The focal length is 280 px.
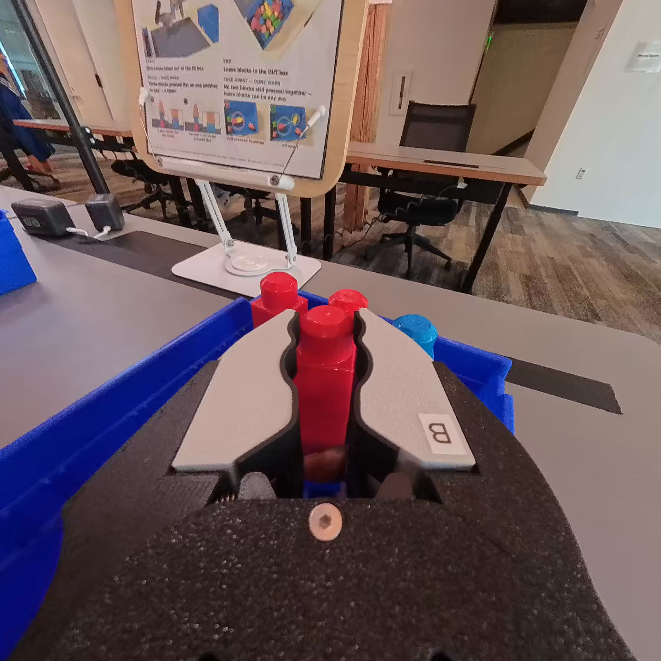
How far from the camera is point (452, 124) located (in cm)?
187.0

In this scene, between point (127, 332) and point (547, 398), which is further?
point (127, 332)

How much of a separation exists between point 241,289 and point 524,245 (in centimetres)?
304.5

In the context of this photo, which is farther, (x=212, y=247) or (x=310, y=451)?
(x=212, y=247)

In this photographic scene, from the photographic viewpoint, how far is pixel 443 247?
98.62 inches

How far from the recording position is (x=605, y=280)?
213.3 cm

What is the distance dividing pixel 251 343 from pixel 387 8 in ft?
8.92

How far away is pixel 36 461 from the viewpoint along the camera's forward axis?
5.41 inches

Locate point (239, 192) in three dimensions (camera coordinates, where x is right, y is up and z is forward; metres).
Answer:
(-0.635, 0.965, 1.935)

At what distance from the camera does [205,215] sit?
2.46 meters

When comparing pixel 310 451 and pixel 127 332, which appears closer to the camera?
pixel 310 451

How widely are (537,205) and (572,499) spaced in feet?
15.00

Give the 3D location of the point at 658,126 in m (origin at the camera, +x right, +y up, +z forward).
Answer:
(3.380, 2.104, 2.856)

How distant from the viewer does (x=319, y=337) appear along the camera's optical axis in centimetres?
12.6

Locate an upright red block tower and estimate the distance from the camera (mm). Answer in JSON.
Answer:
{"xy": [325, 386], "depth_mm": 139}

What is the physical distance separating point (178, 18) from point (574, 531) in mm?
640

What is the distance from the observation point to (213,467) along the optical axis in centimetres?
6.2

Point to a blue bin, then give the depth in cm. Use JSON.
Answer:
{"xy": [143, 386], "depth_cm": 17.7}

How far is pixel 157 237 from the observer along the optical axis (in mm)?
585
